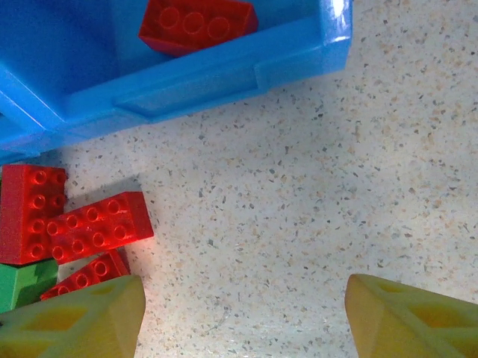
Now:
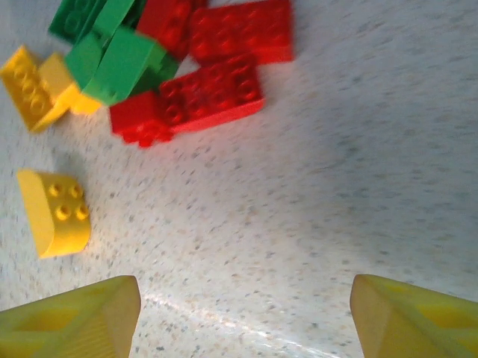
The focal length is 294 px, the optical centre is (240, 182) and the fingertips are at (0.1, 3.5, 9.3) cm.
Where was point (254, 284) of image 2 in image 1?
out of view
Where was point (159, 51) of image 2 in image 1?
[27, 270]
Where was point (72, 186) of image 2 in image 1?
out of view
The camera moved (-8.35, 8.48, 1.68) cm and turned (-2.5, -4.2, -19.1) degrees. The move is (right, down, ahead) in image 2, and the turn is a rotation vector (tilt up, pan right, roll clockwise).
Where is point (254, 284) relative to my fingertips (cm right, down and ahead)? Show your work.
Same point in image 1: out of view, so can't triangulate
Estimated depth ≈ 17.8 cm
Right of the camera = (x − centre x) × depth ÷ focal length = (254 − 240) × 17.8 ÷ 294 = 0.8 cm
Down from the camera = (y − centre y) × depth ÷ focal length = (284 − 182) × 17.8 ÷ 294 = 6.2 cm
Offset = (right, down, depth) − fingertips = (0.8, 6.2, 17.8) − (0.1, 3.5, 9.3) = (0.7, 2.7, 8.5) cm
Would closing now pinch that exact spot? no
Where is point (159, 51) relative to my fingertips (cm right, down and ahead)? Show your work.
Same point in image 1: (27, 270)
Lens distortion: small
Without the rotation = (27, 270) rotated by (2.5, 4.2, 19.1) degrees = (46, 186)
Disparity in y = 186 − 51 = 135 px
Pixels from centre = 186 − 182 = 4 px
Depth = (focal length × move down − pixels from centre × move ahead) ÷ disparity = (294 × 8.48 − 4 × 1.68) ÷ 135 = (2493.12 − 6.72) ÷ 135 = 2486.4 ÷ 135 = 18.4 cm
Right of the camera = (x − centre x) × depth ÷ focal length = (159 − 240) × 18.4 ÷ 294 = -5.1 cm
Down from the camera = (y − centre y) × depth ÷ focal length = (51 − 182) × 18.4 ÷ 294 = -8.2 cm
Offset = (right, down, depth) − fingertips = (-5.1, -8.2, 18.4) − (0.1, 3.5, 9.3) = (-5.2, -11.7, 9.1) cm
Would closing now pinch that exact spot? no
